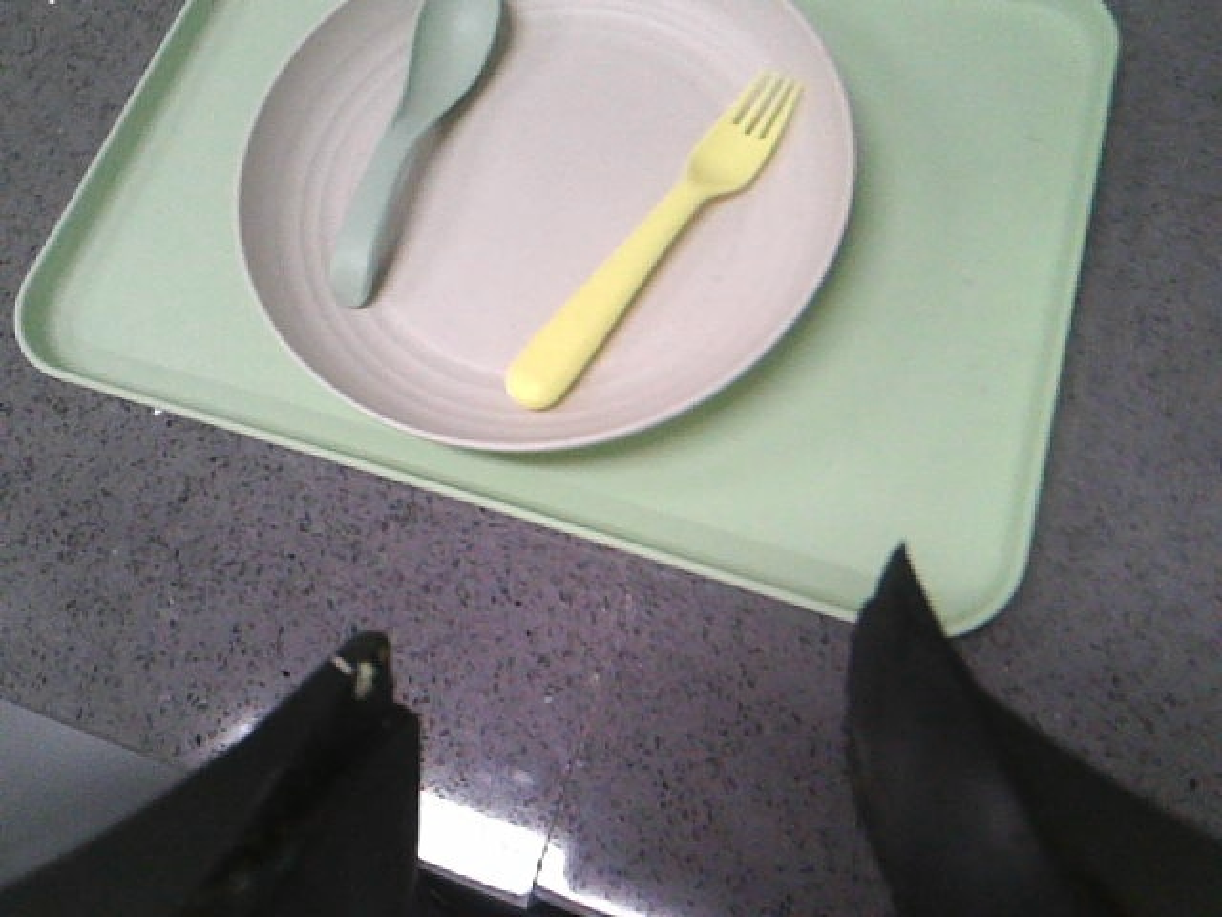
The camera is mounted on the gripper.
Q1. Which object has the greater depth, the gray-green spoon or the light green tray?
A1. gray-green spoon

